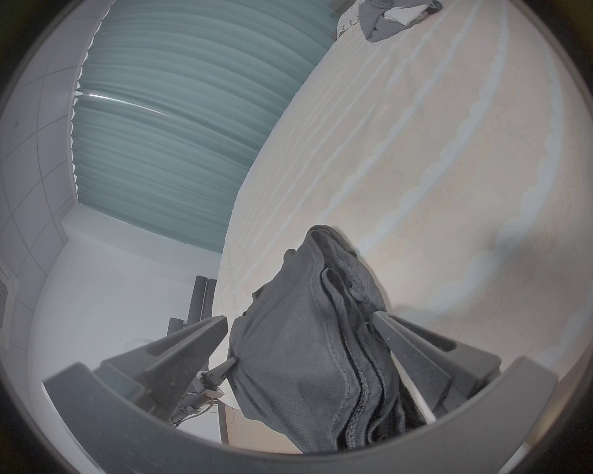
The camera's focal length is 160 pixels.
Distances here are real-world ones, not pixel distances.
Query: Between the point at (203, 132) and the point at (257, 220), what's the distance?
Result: 1405 millimeters
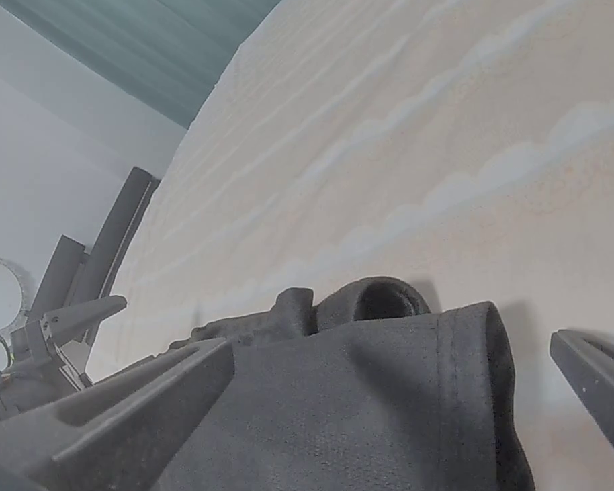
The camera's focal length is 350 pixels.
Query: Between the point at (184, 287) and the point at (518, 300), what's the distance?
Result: 369 millimeters
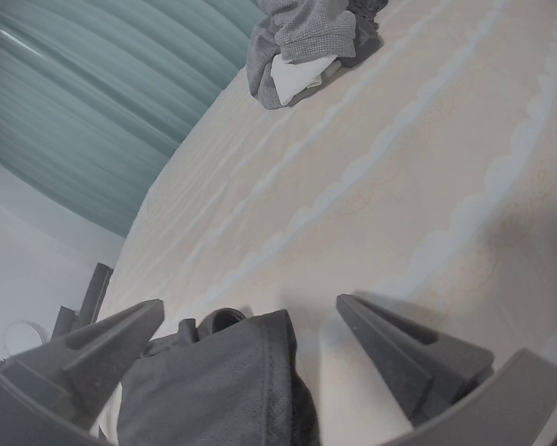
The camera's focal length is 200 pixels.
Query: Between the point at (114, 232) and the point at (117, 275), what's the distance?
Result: 1872 millimeters
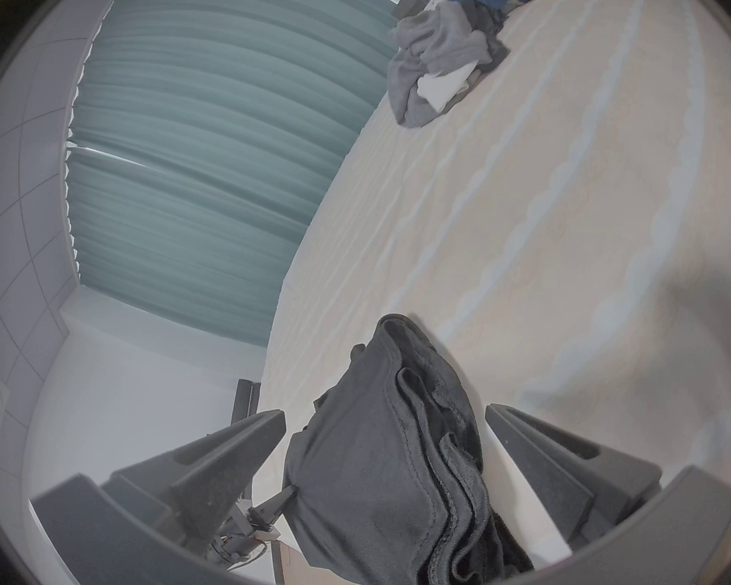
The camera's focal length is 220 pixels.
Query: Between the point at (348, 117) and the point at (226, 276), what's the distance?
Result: 1619 millimeters
